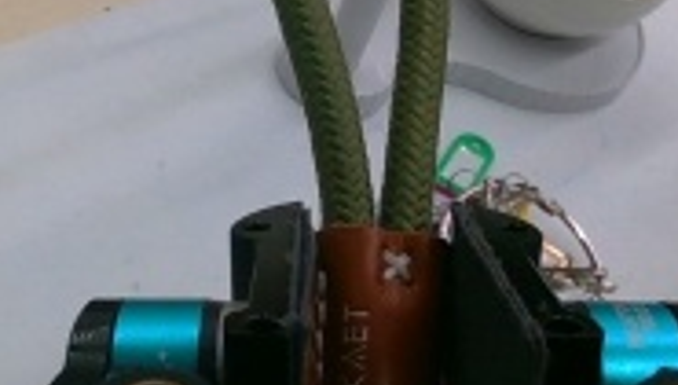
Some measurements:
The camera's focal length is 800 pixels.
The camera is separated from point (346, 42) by 0.38 m.
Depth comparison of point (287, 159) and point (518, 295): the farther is point (287, 159).
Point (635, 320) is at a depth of 0.08 m.
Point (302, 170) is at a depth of 0.37 m.
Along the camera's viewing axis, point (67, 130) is 0.34 m out.
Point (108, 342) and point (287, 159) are 0.29 m apart.
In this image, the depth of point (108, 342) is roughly 0.08 m.
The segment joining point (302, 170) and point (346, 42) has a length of 0.07 m.
